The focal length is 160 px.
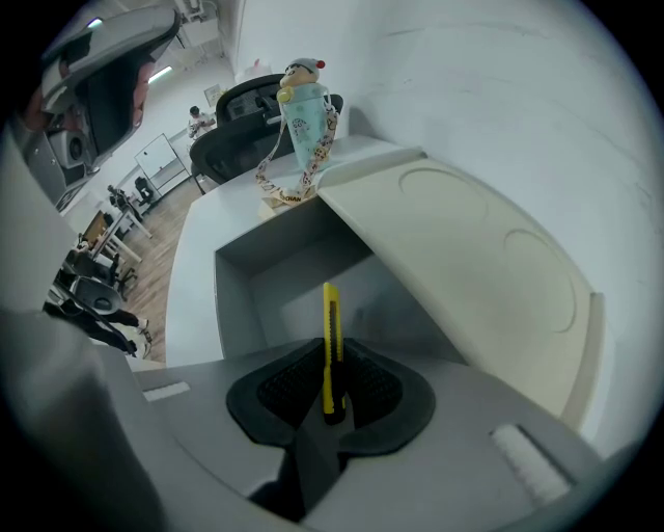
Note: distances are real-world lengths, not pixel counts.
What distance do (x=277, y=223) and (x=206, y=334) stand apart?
14.7 centimetres

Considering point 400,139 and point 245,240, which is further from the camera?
point 400,139

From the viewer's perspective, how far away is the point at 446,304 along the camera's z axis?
0.201 ft

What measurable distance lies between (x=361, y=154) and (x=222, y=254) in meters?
0.385

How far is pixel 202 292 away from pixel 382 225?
0.744 feet

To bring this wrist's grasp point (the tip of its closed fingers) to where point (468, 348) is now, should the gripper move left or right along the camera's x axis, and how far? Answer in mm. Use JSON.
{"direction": "right", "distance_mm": 65}

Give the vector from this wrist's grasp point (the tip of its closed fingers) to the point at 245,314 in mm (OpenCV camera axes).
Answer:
(-66, -9, 11)

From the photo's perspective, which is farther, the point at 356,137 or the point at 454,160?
the point at 356,137

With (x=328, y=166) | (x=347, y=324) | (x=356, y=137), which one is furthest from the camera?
(x=356, y=137)

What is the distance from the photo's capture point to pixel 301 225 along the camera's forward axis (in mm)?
144

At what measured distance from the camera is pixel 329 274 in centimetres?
15.1

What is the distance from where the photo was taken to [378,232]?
9.1 cm

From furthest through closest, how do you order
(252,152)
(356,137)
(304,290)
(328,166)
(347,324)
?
(356,137)
(252,152)
(328,166)
(304,290)
(347,324)

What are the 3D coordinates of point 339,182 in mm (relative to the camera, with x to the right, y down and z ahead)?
(6, -69, 126)

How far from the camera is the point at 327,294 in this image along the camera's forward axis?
4.40 inches

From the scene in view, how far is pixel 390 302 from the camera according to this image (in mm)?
129

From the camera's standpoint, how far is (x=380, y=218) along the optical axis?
0.320 ft

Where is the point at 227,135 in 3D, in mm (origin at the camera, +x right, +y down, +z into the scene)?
(-272, -328, 293)

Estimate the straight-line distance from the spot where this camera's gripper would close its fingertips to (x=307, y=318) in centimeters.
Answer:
3.0

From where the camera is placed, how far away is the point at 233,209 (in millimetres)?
277

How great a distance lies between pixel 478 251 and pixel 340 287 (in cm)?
11.0

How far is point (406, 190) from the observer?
0.112m

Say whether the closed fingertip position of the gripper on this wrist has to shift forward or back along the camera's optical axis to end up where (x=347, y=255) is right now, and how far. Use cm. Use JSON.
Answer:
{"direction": "forward", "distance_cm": 5.3}

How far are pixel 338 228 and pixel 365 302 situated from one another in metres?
0.084

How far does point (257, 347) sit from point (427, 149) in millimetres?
492

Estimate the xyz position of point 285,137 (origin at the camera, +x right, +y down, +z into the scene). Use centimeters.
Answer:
(-13.5, -35.8, 37.1)

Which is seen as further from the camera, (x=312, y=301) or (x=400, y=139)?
(x=400, y=139)
